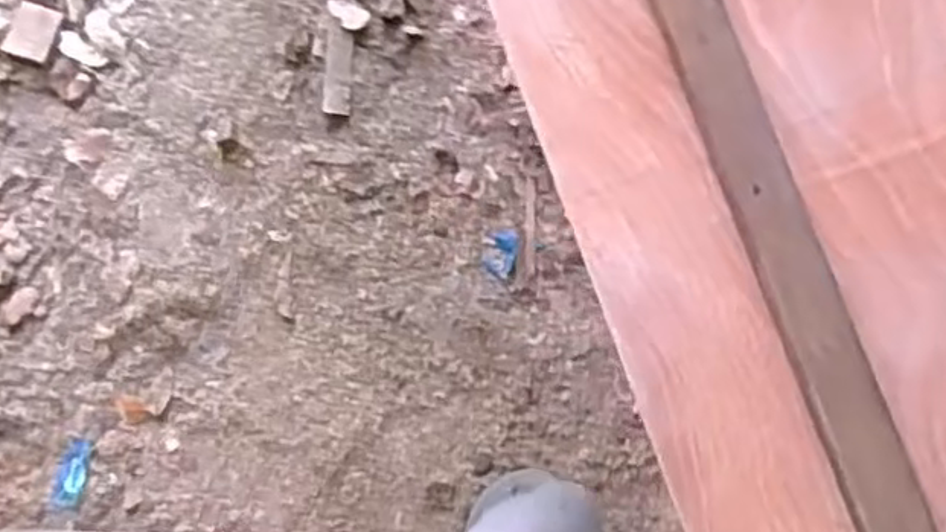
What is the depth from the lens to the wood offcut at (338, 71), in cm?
146.5
